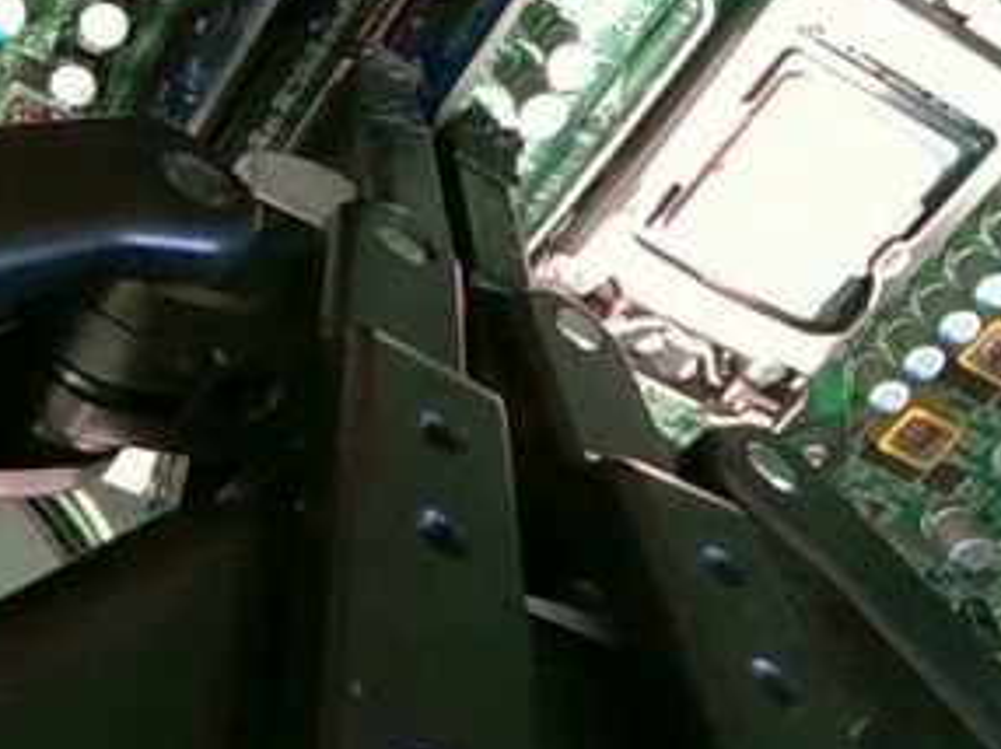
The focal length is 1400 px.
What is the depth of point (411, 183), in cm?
13.5
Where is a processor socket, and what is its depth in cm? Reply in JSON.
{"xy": [838, 127], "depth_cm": 18.4}
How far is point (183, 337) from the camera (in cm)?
10.8
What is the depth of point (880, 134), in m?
0.185
